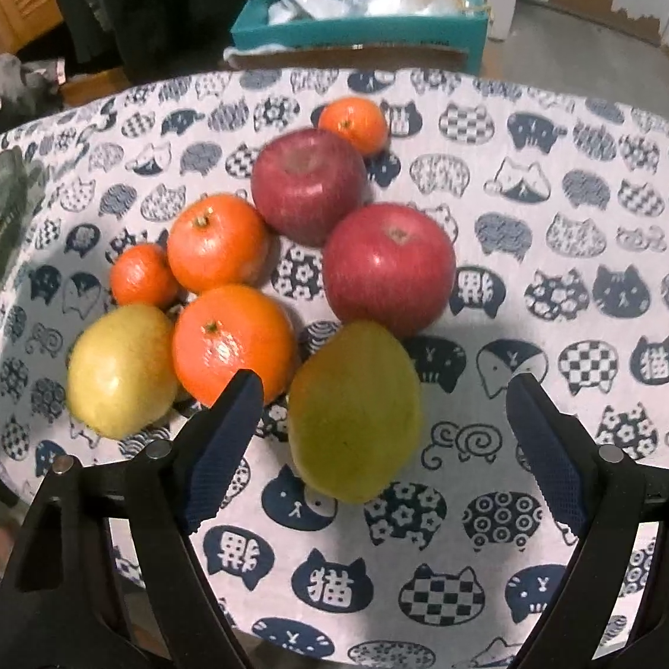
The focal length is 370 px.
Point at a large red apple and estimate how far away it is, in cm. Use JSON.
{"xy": [389, 263], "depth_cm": 16.4}
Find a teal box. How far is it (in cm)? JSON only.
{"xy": [462, 30], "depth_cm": 38.4}
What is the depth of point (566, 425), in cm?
8.2
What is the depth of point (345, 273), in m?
0.17
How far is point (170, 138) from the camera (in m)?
0.27
